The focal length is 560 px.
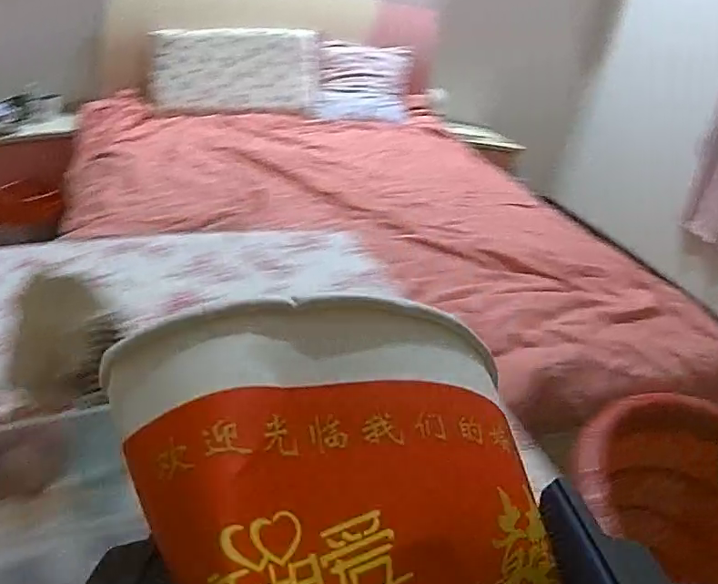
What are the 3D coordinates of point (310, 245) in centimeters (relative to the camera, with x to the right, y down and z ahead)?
(-4.6, -4.5, 54.1)

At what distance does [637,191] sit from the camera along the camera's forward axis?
8.907 ft

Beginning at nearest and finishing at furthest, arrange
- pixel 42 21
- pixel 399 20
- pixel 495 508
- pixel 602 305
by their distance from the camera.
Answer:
pixel 495 508, pixel 602 305, pixel 42 21, pixel 399 20

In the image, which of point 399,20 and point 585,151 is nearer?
point 399,20

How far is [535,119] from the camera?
9.758ft

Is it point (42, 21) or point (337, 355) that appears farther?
point (42, 21)

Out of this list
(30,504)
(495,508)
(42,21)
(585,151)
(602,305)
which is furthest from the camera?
(585,151)

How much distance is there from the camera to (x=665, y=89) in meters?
2.478

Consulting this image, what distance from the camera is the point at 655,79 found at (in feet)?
8.284

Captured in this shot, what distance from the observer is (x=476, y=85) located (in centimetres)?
273.4

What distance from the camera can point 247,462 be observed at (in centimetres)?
7.9

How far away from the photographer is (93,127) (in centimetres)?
172.2

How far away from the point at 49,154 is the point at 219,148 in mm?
705

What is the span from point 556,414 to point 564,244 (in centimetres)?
72.2

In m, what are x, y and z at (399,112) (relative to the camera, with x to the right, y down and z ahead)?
(0.166, -0.773, 2.324)

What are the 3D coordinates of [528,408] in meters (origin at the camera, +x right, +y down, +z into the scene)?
(0.257, 0.174, 0.813)

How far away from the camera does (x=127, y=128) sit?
5.639 feet

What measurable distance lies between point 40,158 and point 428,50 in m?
1.729

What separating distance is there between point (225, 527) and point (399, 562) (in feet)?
0.089

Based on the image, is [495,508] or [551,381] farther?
[551,381]

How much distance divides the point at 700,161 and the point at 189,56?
227.1 centimetres

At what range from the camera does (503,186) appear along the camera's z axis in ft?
5.918

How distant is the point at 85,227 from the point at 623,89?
277.4 cm
